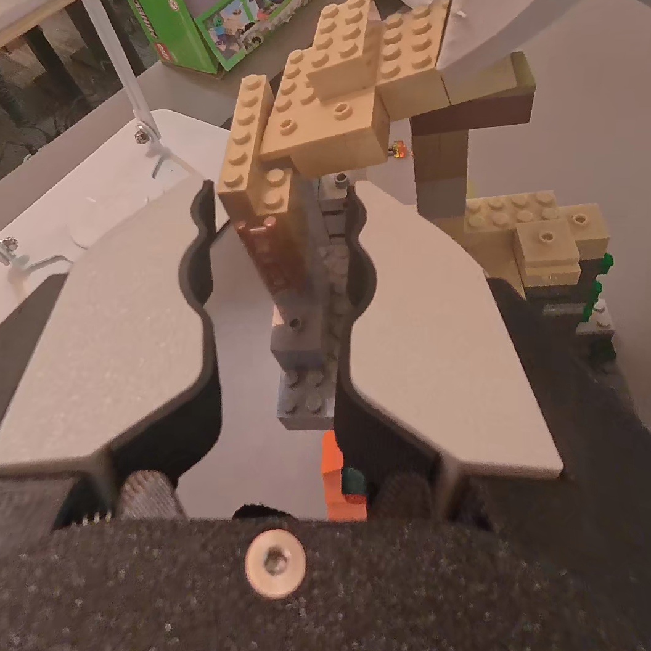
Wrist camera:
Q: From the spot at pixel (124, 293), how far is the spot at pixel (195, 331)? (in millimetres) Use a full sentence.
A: Measured point to point, the spot at pixel (124, 293) and the spot at pixel (195, 331) are 16 millimetres apart.
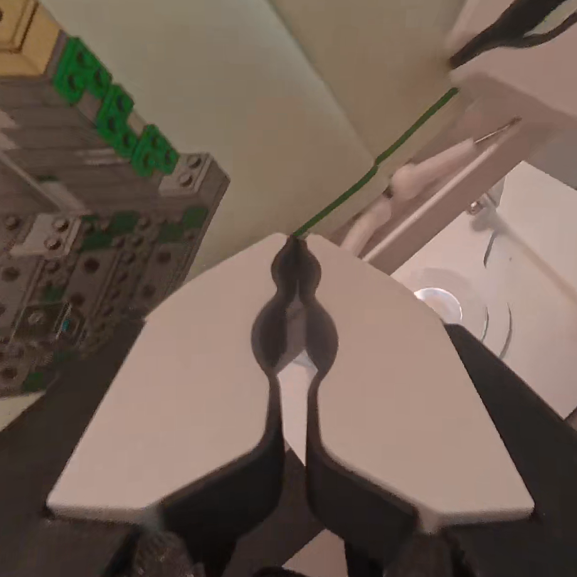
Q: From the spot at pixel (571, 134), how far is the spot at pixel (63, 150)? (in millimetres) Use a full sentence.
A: Measured point to point, the spot at pixel (571, 134) and the spot at pixel (63, 150) are 310 millimetres apart.
